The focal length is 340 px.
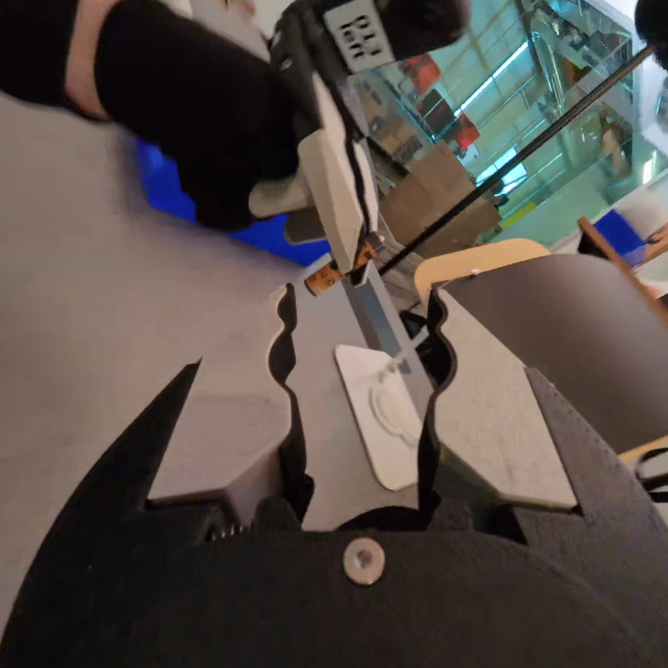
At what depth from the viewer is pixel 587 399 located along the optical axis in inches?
15.98

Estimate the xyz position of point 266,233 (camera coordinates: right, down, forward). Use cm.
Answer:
(-10.0, -15.3, 52.8)

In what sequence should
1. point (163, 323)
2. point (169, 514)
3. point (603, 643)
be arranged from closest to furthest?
1. point (603, 643)
2. point (169, 514)
3. point (163, 323)

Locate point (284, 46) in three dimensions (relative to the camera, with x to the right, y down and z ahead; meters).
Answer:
(-0.022, -0.135, 0.160)

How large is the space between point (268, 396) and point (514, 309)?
477 mm

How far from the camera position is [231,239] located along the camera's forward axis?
0.516 m

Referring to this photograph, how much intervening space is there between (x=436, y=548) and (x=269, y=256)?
21.56 inches

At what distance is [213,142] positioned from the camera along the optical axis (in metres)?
0.205

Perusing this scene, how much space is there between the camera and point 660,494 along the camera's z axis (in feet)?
4.858

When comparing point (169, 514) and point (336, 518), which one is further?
point (336, 518)

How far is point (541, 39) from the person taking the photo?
14.601ft

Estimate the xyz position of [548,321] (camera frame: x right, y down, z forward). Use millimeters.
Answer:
(305, -18, 462)

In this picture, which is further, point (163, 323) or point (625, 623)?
point (163, 323)

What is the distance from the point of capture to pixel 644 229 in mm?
1306

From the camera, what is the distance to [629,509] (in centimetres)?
5.7

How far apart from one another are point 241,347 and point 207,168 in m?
0.164

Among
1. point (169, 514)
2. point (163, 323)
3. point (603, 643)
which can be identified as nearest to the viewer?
point (603, 643)

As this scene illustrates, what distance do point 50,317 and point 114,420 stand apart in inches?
3.90

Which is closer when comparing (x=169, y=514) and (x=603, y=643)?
(x=603, y=643)

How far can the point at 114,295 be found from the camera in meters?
0.344

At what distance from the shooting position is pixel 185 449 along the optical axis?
0.073 m

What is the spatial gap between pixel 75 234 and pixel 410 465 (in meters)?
0.495

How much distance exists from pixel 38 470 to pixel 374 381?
41.5 cm
